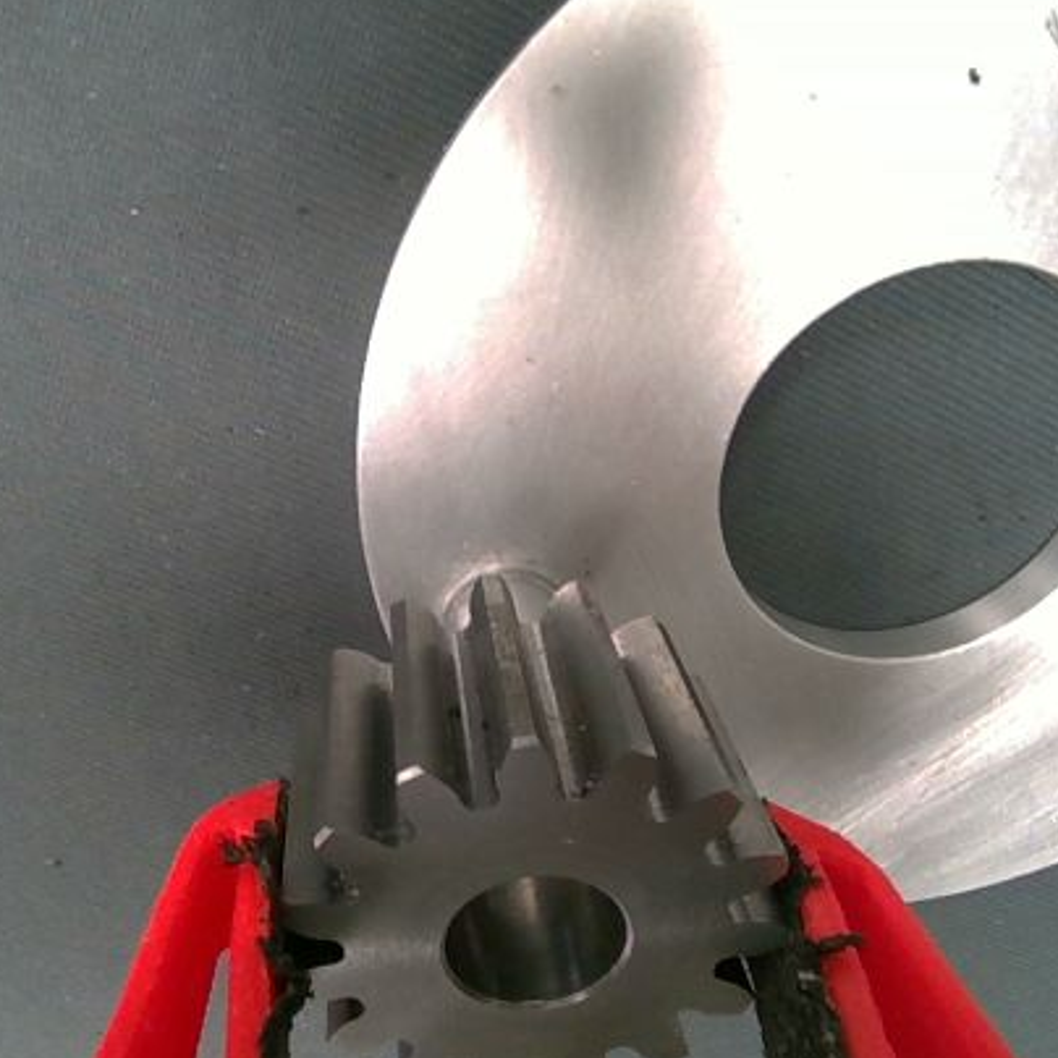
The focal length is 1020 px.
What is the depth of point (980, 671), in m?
0.132
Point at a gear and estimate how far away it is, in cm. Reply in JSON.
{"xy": [532, 844], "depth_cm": 7.6}
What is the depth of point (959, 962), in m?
0.162
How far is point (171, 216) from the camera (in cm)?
11.1
